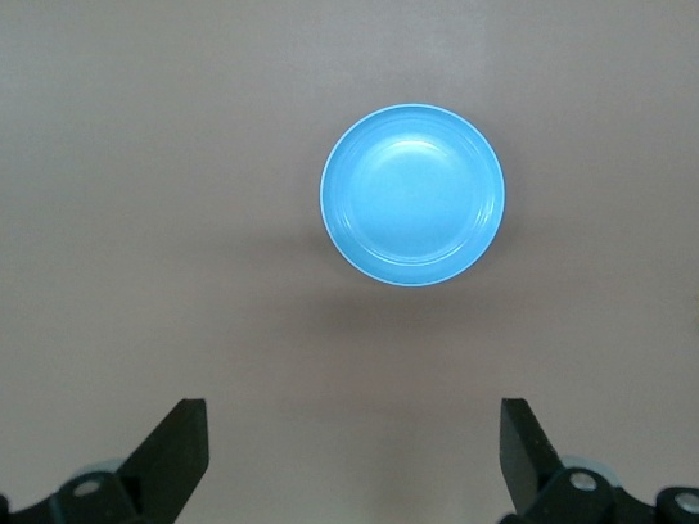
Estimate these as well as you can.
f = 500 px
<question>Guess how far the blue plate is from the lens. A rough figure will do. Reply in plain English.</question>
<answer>It's 0.55 m away.</answer>
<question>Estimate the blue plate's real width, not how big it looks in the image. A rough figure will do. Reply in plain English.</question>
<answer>I'd estimate 0.20 m.</answer>
